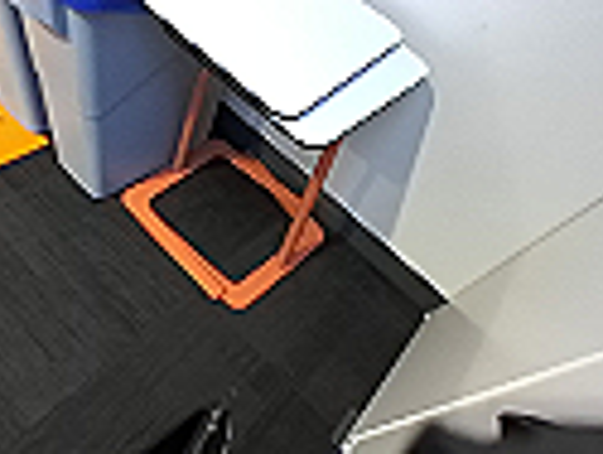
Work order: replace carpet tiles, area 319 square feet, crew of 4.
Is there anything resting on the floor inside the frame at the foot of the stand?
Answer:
No, only bare floor shows inside the frame.
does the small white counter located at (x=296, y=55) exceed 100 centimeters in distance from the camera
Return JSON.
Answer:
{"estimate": false}
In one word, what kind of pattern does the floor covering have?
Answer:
Striped
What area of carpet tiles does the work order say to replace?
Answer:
The work order says to replace 319 square feet of carpet tiles.
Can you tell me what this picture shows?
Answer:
A white-topped stand with an orange frame sits on dark carpet beside a grey bin, with pale panels to the right.
